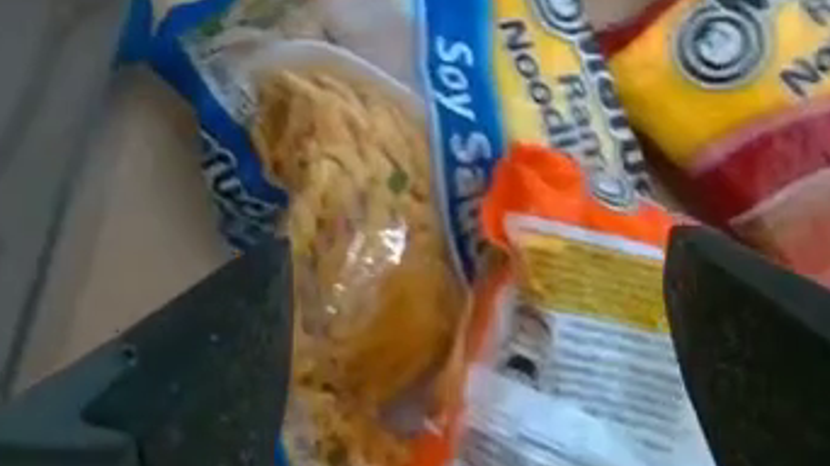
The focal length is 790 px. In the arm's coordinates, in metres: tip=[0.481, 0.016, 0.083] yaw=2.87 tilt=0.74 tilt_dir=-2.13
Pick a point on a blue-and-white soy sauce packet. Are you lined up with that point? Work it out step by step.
Blue-and-white soy sauce packet: pixel (370, 173)
Spot straight below the gripper: (376, 327)
Error right in the image ≈ -0.004 m
Error up in the image ≈ 0.028 m
Image right, in the arm's axes = (cos(yaw), sin(yaw)) = (cos(2.87), sin(2.87)) = (-0.963, 0.268)
Image up, in the arm's axes = (-sin(yaw), cos(yaw)) = (-0.268, -0.963)
Move = error right × image right + error up × image up = -0.004 × (-0.963, 0.268) + 0.028 × (-0.268, -0.963) = (-0.004, -0.028) m
Target = tip + move = (0.481, 0.016) + (-0.004, -0.028) = (0.477, -0.012) m
Length of the move = √((-0.004)² + (-0.028)²) = 0.028 m
Lined up (within 0.02 m)? 0.028 ≥ 0.02, so no
